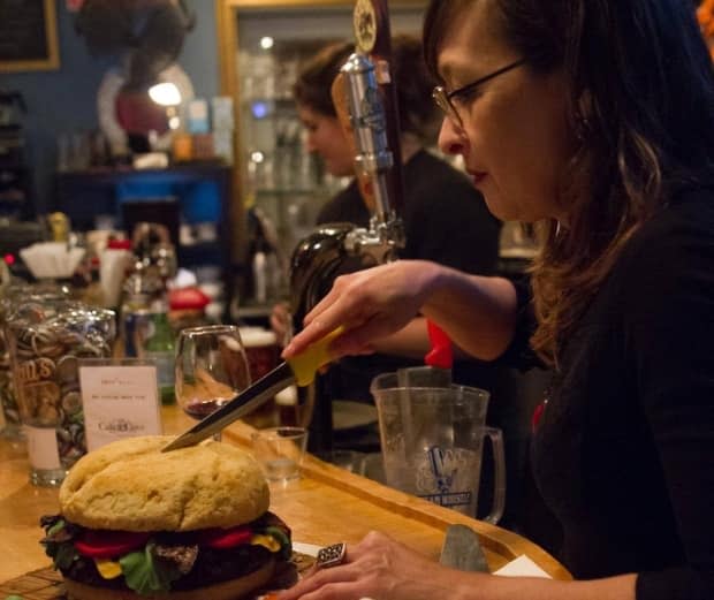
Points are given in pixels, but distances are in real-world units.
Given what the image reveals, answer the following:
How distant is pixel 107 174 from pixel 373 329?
400cm

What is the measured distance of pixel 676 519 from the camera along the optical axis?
2.89 feet

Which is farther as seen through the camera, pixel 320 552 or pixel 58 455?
pixel 58 455

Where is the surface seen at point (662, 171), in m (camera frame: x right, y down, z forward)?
(0.30, -0.13, 0.97)

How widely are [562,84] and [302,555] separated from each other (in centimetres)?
64

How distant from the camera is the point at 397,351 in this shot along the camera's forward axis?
204 cm

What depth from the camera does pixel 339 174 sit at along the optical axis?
106 inches

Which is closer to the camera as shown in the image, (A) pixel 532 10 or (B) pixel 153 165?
(A) pixel 532 10

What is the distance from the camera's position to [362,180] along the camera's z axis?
1851mm

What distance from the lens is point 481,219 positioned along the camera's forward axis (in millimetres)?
2209

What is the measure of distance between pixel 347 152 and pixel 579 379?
5.60 ft

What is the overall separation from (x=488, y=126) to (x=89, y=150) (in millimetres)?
4343

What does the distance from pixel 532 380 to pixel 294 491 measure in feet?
3.52

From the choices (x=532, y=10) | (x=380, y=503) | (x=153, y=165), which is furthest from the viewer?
(x=153, y=165)

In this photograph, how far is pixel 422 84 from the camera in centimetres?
239

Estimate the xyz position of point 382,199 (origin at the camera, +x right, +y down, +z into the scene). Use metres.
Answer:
(0.05, -0.18, 1.78)

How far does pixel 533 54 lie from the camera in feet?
3.43

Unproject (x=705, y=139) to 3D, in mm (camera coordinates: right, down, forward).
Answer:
(357, -164, 1009)

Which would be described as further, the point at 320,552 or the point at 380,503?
the point at 380,503

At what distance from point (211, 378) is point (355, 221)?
1.08m

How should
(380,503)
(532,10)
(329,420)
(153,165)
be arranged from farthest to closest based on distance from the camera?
(153,165), (329,420), (380,503), (532,10)

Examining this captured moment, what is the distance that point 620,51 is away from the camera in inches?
39.2

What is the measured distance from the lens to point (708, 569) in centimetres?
84
